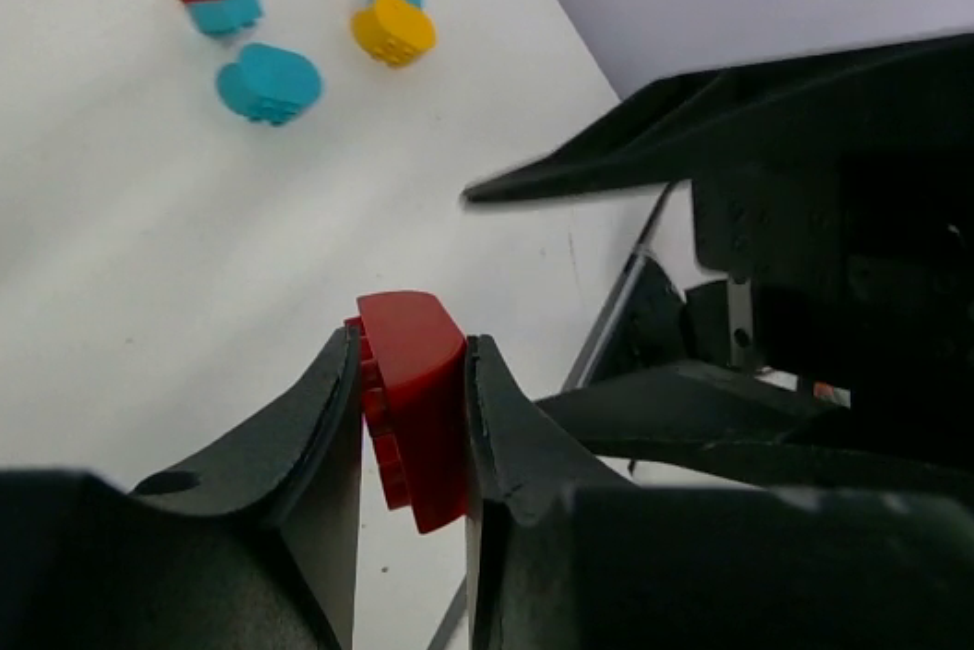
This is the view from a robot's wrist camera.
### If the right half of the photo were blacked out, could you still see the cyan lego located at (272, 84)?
yes

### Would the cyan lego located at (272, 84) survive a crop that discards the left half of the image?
no

